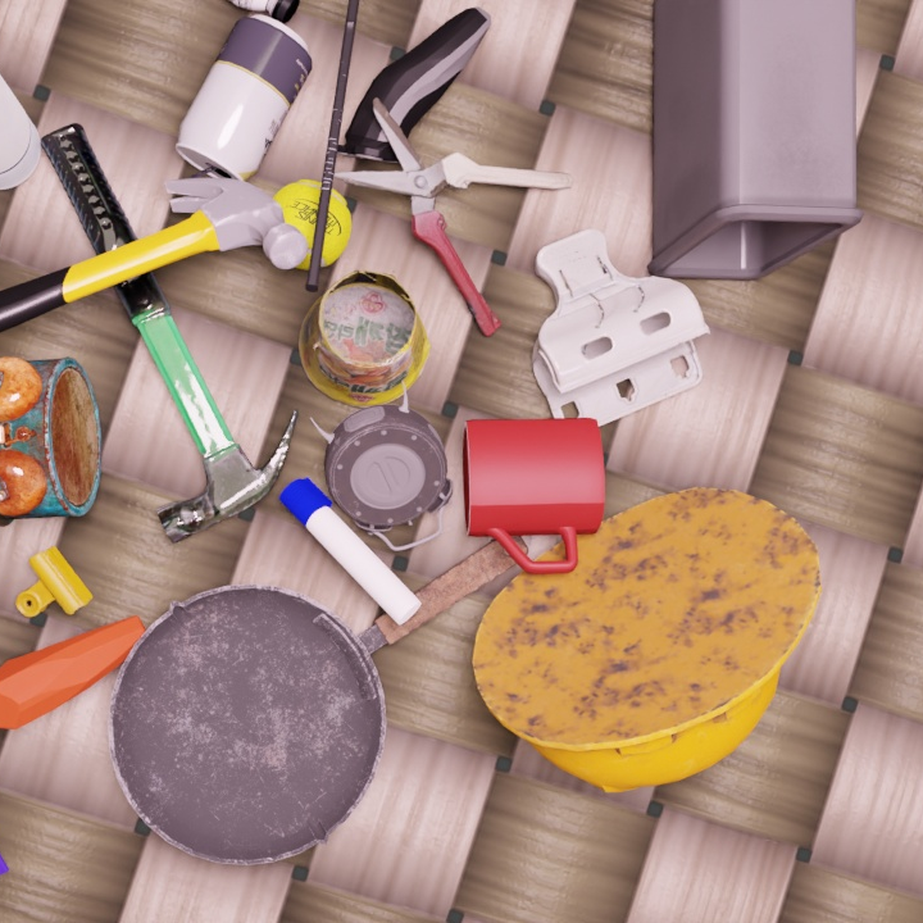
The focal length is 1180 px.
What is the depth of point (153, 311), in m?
0.875
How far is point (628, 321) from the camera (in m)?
0.835
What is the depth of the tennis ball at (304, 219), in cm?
88.2
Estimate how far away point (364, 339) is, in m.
0.810
